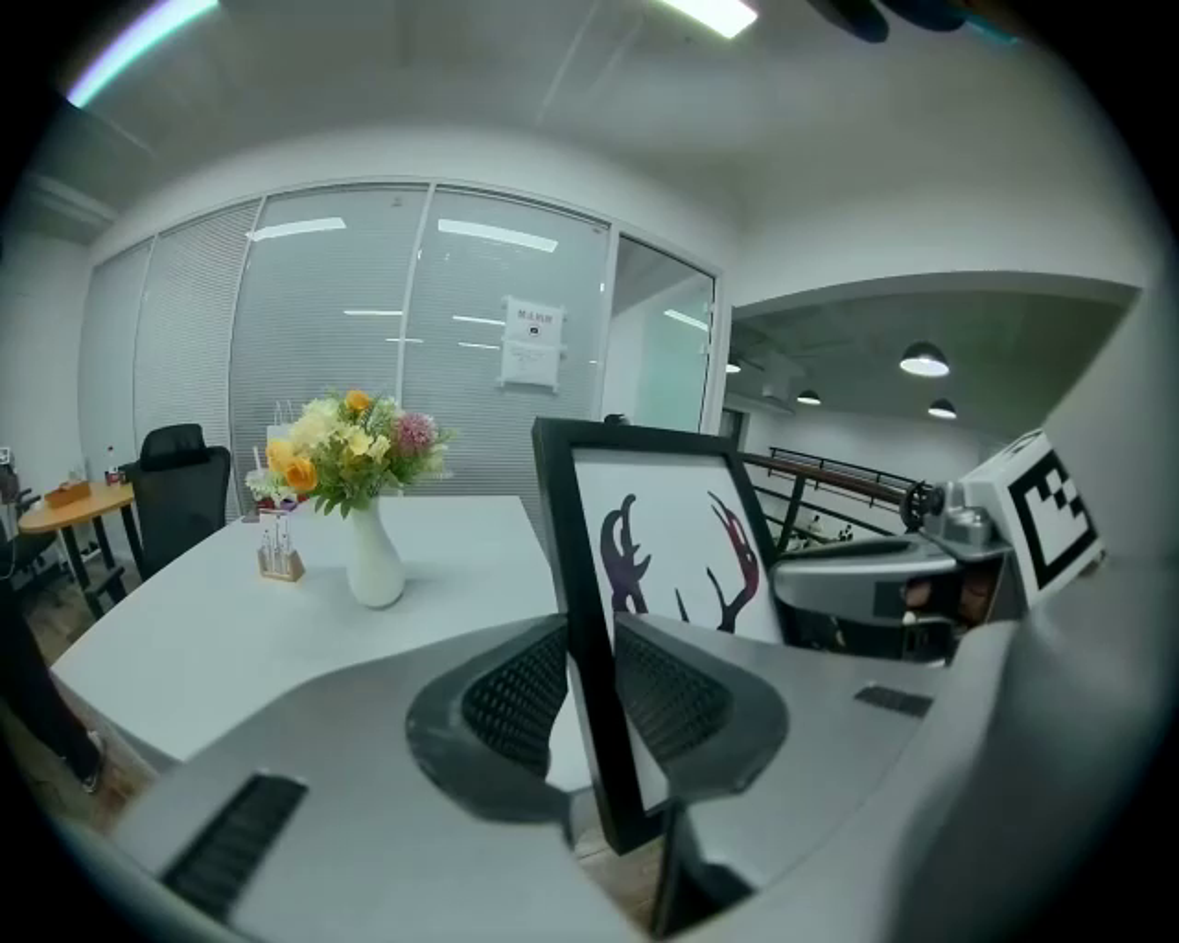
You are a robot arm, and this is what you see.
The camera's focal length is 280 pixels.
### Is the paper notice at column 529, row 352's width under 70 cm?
Yes

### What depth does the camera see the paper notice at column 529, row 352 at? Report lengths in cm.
About 144.4 cm from the camera.

